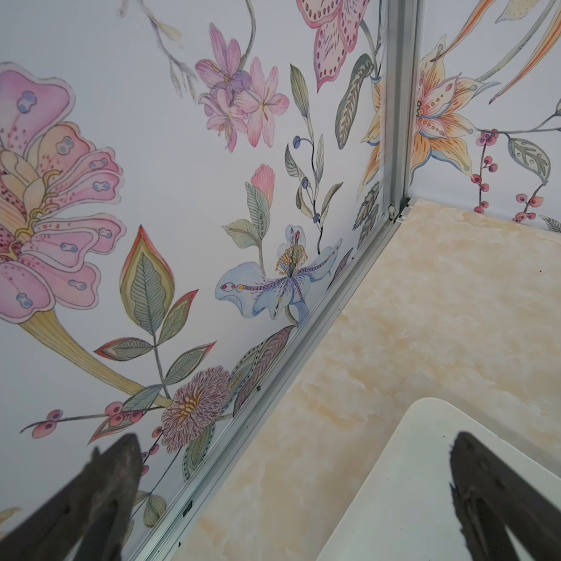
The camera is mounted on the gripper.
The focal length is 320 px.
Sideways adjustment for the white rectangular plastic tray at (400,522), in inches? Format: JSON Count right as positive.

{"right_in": 3.4}

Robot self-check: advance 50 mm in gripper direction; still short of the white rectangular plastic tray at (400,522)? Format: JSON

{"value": true}

